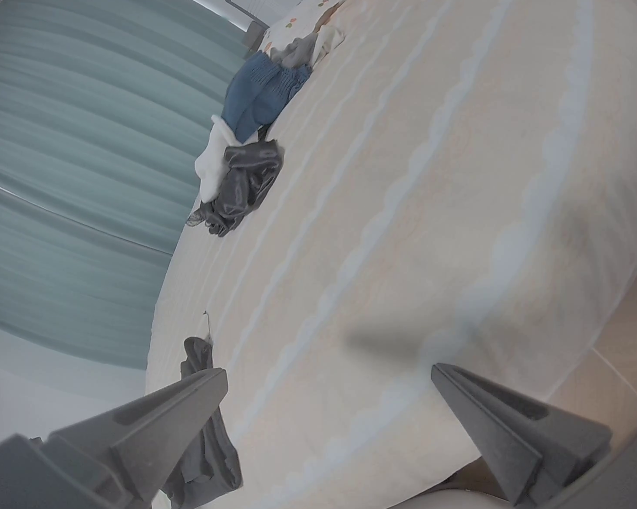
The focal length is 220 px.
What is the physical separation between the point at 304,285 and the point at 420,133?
0.473 ft

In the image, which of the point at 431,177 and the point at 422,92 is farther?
the point at 422,92

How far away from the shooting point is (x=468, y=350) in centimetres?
8.1

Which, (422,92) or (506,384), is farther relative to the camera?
(422,92)

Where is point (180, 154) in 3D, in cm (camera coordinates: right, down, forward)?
(-96.2, -70.0, 135.6)

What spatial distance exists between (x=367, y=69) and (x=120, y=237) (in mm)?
1954

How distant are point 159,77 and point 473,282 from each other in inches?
73.80

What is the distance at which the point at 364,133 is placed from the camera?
0.187m

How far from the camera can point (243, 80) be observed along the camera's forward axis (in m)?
0.363

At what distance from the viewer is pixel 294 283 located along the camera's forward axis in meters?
0.194

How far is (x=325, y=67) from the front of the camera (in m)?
0.340

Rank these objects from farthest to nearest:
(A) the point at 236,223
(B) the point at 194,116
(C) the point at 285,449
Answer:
(B) the point at 194,116
(A) the point at 236,223
(C) the point at 285,449

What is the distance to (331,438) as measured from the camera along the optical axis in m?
0.114

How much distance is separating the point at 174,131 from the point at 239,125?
4.381ft

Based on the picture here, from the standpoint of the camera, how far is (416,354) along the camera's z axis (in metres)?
0.098

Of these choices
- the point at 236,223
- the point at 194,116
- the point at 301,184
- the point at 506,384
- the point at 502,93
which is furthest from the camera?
the point at 194,116

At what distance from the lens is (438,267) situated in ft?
0.341

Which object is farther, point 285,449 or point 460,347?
point 285,449

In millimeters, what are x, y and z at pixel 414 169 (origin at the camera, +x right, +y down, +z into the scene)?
(62, -55, 133)

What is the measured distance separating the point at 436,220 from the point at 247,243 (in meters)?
0.261

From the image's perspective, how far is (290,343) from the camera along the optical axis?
17.1 cm

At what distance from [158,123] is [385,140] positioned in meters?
1.719

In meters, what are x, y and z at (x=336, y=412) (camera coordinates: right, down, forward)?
(0.010, 0.095, 0.118)
